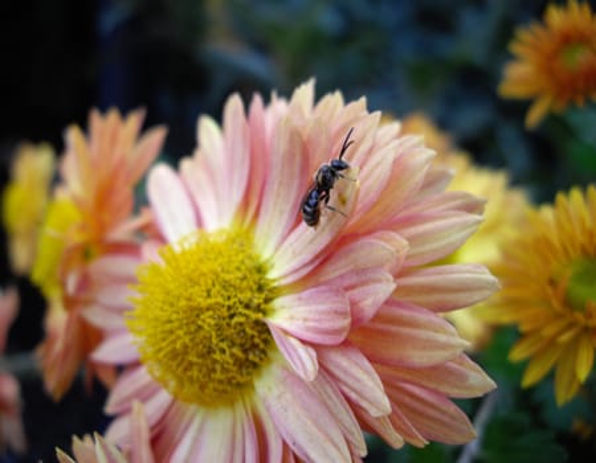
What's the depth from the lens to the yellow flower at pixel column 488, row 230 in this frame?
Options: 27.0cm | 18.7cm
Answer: 18.7cm
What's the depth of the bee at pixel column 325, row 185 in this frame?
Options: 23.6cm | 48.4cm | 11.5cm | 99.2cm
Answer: 11.5cm
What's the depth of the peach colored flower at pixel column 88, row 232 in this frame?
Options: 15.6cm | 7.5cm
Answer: 15.6cm
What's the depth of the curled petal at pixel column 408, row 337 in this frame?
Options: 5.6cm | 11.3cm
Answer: 11.3cm
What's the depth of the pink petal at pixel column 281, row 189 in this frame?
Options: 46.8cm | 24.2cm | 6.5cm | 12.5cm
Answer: 12.5cm
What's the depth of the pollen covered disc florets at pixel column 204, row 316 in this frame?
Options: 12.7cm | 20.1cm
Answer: 12.7cm
